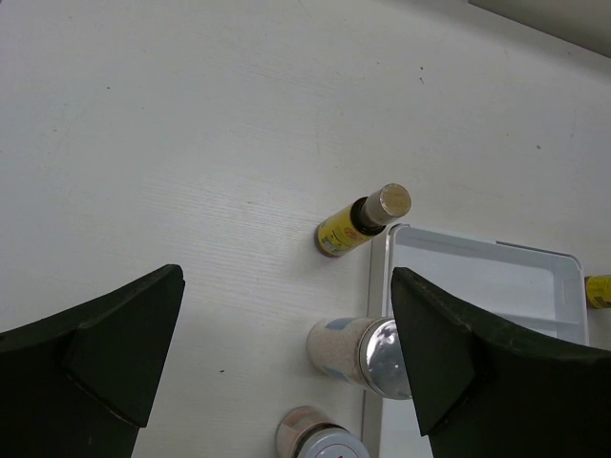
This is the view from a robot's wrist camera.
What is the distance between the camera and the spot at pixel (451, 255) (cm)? 46.1 cm
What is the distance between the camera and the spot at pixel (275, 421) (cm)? 37.5 cm
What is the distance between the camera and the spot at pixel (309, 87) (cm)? 47.0 cm
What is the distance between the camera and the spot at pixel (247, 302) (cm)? 39.3 cm
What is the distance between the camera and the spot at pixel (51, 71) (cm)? 39.4 cm
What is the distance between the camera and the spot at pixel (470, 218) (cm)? 48.9 cm
